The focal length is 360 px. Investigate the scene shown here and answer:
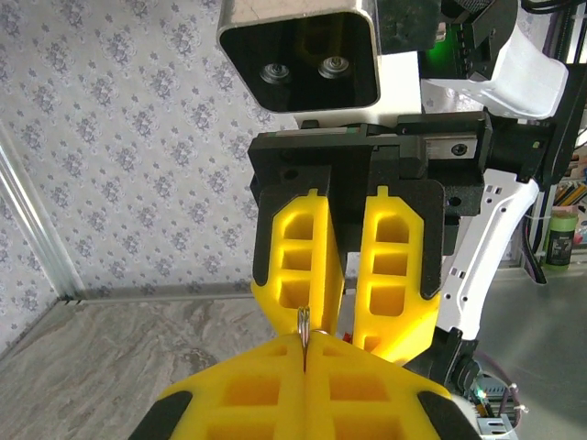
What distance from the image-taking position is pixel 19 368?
0.644 meters

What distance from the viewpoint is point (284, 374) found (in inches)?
2.76

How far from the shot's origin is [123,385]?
0.583 metres

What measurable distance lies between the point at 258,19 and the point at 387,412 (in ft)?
0.310

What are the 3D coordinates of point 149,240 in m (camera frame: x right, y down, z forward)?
(-0.331, 0.044, 0.798)

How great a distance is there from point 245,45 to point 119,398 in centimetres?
62.4

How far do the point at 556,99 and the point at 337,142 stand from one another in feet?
1.110

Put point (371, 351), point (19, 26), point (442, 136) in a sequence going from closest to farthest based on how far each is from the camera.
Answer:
point (371, 351) < point (442, 136) < point (19, 26)

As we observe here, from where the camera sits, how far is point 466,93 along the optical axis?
305 millimetres

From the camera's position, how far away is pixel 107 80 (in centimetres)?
64.0

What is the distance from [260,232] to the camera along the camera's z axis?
0.430ft

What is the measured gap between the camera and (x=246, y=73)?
0.113 m

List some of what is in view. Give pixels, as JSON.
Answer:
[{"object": "keyring", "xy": [303, 323]}]

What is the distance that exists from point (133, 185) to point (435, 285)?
739 millimetres

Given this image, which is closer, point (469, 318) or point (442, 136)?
point (442, 136)

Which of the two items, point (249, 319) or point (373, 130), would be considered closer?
point (373, 130)

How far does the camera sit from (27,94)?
0.661 metres

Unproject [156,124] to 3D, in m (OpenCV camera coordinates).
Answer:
(-0.265, -0.181, 0.671)
